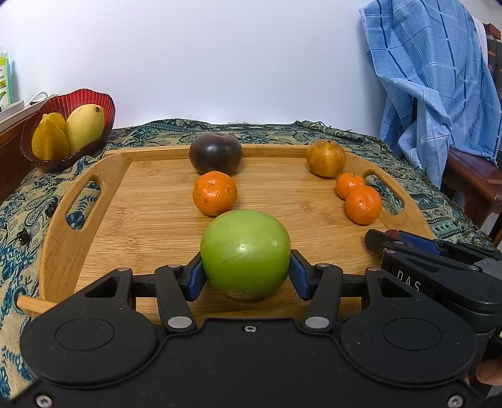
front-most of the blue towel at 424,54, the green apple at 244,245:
The green apple.
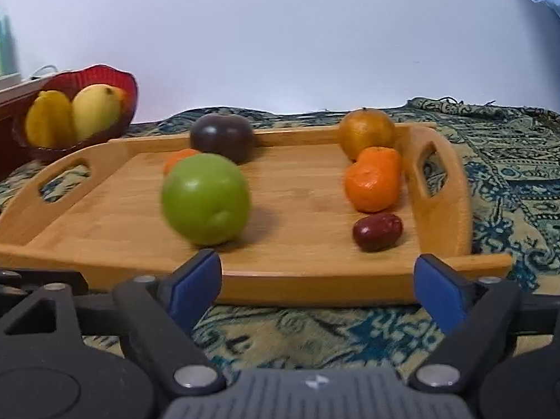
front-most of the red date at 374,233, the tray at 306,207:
The red date.
